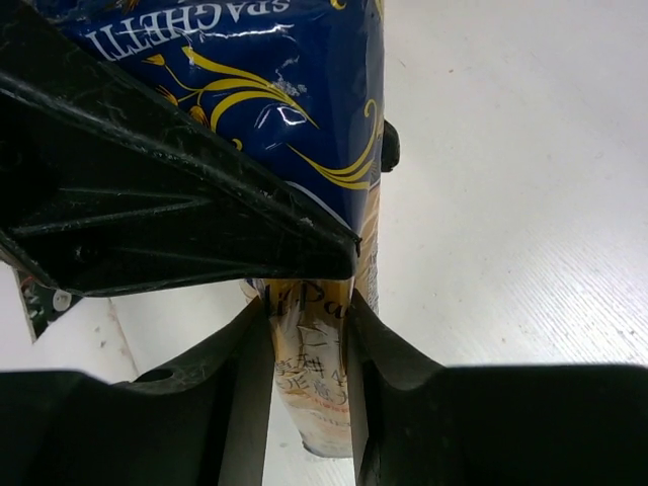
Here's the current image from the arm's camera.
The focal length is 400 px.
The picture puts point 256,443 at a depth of 94 mm.
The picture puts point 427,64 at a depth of 402 mm.
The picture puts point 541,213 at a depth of 335 mm.
